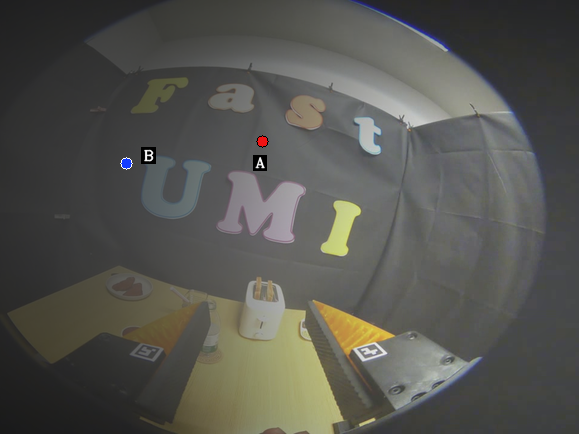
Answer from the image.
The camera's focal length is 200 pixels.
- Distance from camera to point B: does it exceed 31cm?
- Yep.
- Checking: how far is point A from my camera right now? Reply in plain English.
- Its depth is about 83.4cm.
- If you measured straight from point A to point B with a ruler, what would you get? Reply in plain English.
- Looks like 70.2cm.
